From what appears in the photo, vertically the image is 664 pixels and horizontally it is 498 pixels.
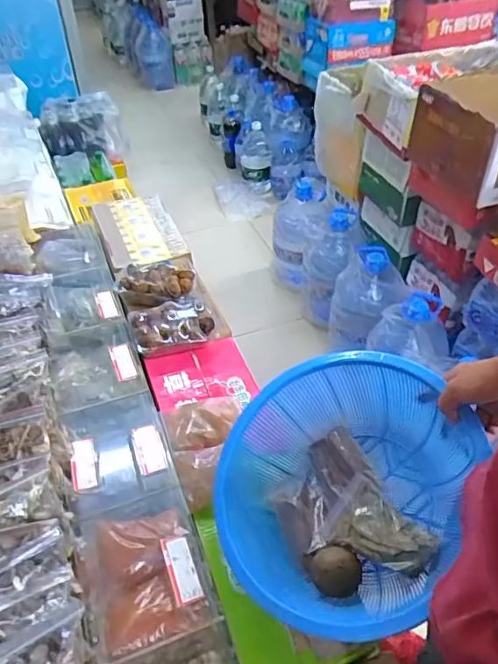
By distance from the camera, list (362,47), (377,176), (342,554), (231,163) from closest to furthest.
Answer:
(342,554) → (377,176) → (362,47) → (231,163)

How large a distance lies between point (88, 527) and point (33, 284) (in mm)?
507

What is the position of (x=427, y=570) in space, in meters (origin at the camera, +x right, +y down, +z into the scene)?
(0.220, 0.295, 0.644)

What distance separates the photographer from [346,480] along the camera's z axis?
0.727 metres

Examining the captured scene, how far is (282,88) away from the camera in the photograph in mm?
2441

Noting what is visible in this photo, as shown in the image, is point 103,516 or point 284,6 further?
point 284,6

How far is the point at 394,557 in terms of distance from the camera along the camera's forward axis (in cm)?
64.4

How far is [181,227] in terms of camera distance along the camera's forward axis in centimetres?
238.4

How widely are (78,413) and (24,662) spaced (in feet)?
1.384

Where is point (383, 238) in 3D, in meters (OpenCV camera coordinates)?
(0.452, -0.314, 1.752)

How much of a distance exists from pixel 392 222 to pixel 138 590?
129.5 cm

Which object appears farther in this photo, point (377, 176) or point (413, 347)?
point (377, 176)

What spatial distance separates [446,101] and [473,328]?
0.566 m

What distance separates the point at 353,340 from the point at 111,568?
1.130 meters

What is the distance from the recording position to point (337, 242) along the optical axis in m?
1.754

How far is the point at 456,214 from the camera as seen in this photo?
51.74 inches

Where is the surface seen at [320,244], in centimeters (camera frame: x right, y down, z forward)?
(24.6, -30.1, 179.8)

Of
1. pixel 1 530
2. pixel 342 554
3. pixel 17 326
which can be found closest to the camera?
pixel 1 530

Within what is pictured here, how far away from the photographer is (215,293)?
2092mm

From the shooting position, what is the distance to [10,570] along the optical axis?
579 mm

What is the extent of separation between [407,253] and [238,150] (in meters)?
1.194

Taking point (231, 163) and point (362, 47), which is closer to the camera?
point (362, 47)

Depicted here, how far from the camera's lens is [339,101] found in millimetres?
1599
